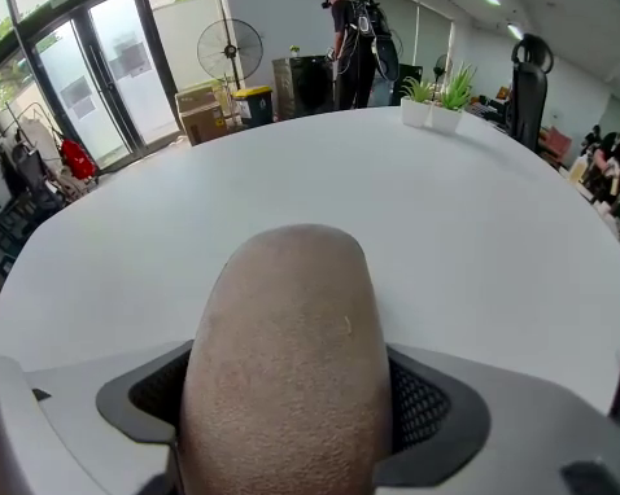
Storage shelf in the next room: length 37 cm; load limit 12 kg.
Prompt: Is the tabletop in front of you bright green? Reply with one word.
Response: No

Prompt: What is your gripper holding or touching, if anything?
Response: A brownish, rounded object

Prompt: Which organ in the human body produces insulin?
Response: The pancreas

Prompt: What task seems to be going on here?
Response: A gripper seems to be handling a brownish, rounded object over a white table.

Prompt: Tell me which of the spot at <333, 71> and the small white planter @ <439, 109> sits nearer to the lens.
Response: small white planter @ <439, 109>

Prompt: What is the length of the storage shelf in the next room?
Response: 37 cm

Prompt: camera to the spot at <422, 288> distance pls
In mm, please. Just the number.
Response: 122

